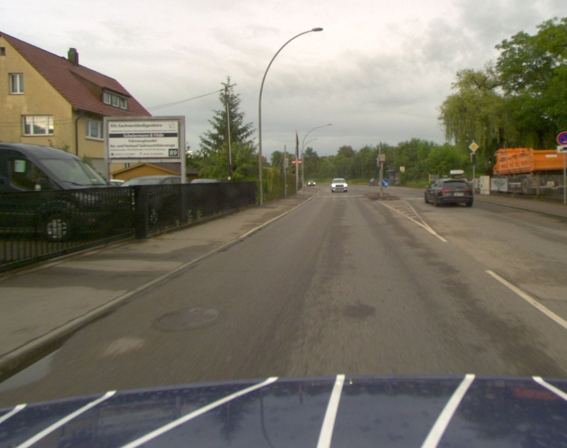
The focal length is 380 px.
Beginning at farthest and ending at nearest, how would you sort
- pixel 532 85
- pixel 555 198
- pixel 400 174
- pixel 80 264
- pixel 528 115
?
pixel 400 174 → pixel 532 85 → pixel 528 115 → pixel 555 198 → pixel 80 264

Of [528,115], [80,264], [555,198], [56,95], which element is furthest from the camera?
[528,115]

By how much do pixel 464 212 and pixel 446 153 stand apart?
41.3 metres

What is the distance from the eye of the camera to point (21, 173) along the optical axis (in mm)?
10119

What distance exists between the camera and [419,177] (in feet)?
200

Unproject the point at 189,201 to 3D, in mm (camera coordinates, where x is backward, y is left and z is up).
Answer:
(-12833, 2869, 758)

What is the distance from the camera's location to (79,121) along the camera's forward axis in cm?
2753

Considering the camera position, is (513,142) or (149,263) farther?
(513,142)

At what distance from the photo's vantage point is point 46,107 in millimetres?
27052

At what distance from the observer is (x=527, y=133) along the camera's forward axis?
1230 inches

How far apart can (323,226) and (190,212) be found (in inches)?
173

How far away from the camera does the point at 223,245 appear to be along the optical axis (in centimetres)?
1051

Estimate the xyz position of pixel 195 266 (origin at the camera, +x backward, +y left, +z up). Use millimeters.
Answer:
(-8168, 1681, -818)

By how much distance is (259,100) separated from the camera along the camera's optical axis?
70.1 ft

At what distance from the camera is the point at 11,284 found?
696 centimetres

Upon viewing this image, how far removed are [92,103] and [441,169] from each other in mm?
45853

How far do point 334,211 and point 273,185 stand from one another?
294 inches

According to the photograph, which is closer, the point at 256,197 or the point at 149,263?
the point at 149,263

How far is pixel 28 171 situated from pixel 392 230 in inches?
379

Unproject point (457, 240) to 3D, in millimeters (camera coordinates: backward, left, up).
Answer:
(-9476, -4538, -444)

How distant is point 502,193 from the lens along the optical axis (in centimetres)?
2697

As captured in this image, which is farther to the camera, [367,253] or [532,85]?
[532,85]

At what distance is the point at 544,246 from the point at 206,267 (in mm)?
7679
